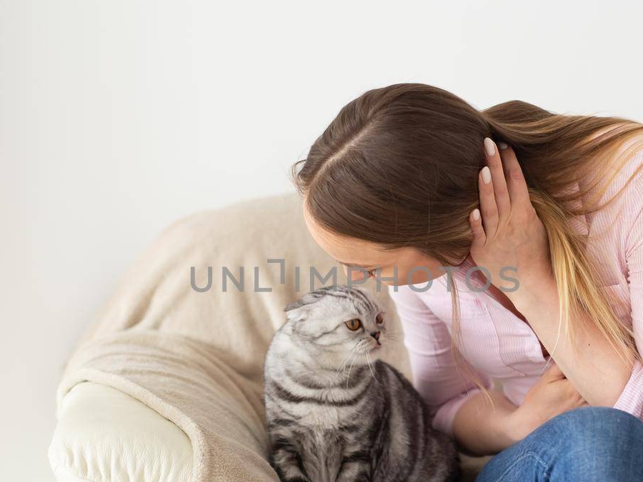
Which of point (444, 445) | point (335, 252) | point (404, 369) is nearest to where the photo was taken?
point (335, 252)

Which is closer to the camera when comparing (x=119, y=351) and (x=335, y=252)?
(x=335, y=252)

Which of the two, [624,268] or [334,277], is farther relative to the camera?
[334,277]

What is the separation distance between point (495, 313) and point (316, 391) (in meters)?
0.34

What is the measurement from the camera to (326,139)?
3.99 feet

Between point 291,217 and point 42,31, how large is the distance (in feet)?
2.28

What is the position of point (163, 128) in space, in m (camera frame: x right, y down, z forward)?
(-0.38, -0.27, 2.03)

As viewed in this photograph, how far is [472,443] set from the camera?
1578 mm

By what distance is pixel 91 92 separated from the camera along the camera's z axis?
1.97m

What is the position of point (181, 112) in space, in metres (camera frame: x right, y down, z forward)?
(-0.33, -0.31, 2.03)

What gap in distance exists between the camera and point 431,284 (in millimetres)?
1446

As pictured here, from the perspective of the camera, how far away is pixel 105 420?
4.10 ft

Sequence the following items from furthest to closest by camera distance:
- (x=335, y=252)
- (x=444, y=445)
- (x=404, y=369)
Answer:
(x=404, y=369)
(x=444, y=445)
(x=335, y=252)

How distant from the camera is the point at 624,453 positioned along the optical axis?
1.03 meters

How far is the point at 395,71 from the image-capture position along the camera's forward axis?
208cm

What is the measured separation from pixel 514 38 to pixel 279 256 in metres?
0.82

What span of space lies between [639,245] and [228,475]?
2.19 feet

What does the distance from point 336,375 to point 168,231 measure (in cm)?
65

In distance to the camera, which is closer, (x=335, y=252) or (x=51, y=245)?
(x=335, y=252)

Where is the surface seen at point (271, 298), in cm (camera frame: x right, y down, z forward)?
(-10, 12, 178)

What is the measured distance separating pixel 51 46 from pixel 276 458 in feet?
3.53

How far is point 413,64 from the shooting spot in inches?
81.6

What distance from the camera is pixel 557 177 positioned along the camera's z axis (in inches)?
49.2
